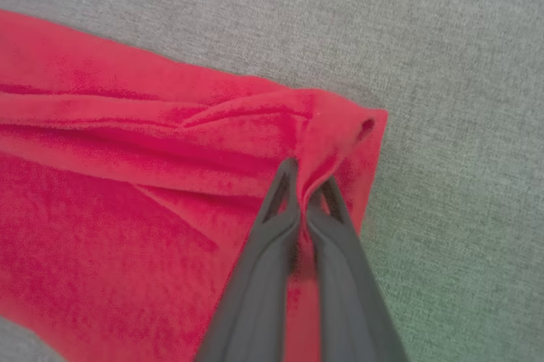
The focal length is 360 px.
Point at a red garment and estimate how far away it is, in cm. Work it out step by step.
Location: (62, 158)
Edges: (40, 335), (114, 42)
Span in the image = √((114 − 40)² + (335 − 42)²) = 302 px
Actual span ≈ 12.3 cm
Distance from the camera = focal length × actual span ÷ span in the image = 360 × 12.3 ÷ 302 = 14.7 cm
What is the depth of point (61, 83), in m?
0.15
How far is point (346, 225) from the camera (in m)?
0.08
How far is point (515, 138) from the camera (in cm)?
13.4
